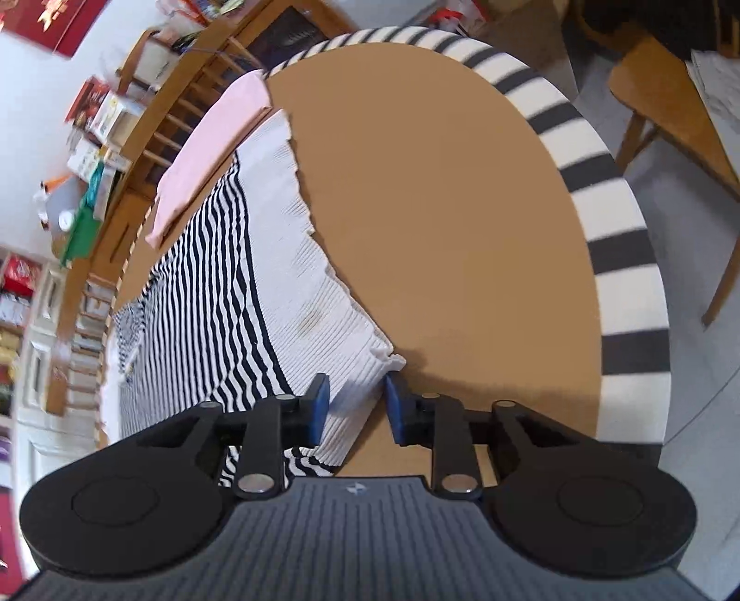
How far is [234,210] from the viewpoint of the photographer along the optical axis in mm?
335

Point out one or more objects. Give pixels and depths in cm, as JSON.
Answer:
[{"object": "folded pink cloth", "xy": [208, 138], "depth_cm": 47.6}, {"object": "white ribbed hem", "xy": [314, 296], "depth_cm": 22.4}]

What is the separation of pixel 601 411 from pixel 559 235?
0.081 meters

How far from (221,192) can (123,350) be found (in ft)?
1.071

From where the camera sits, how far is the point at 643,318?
10.6 centimetres

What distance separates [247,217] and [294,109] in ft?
0.499

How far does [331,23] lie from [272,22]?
6.65 inches

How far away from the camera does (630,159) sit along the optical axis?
1.743 feet

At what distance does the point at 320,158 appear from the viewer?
27.8 centimetres

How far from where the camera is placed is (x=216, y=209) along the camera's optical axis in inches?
14.12

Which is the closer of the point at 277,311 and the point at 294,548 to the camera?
the point at 294,548

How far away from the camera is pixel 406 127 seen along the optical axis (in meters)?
0.227

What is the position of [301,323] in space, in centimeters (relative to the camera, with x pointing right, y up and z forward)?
(-4.0, -1.1, 22.4)

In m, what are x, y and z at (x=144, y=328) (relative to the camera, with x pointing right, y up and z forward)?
(-0.311, -0.032, 0.422)

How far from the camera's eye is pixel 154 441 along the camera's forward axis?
0.214ft

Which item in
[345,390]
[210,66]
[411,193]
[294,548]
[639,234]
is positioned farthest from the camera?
[210,66]

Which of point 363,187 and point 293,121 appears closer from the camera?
point 363,187

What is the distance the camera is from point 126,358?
0.451 metres
